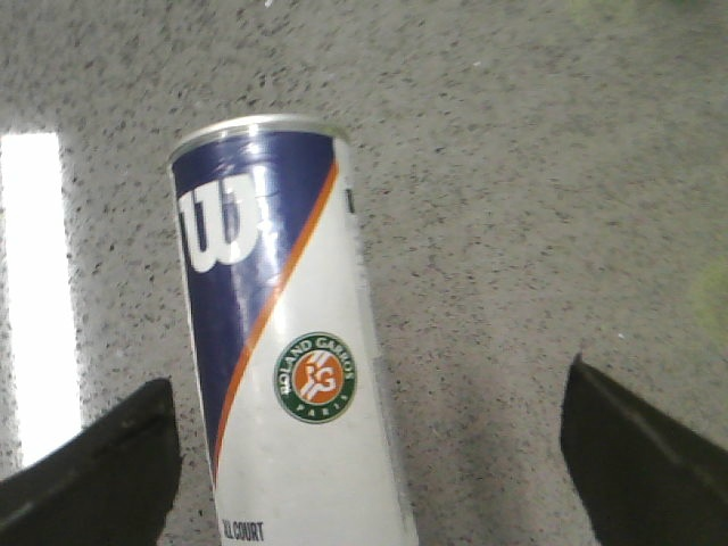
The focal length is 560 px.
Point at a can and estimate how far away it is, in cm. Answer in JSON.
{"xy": [304, 469], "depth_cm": 18.4}
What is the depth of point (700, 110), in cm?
36.9
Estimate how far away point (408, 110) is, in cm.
30.3
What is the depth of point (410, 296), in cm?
28.4
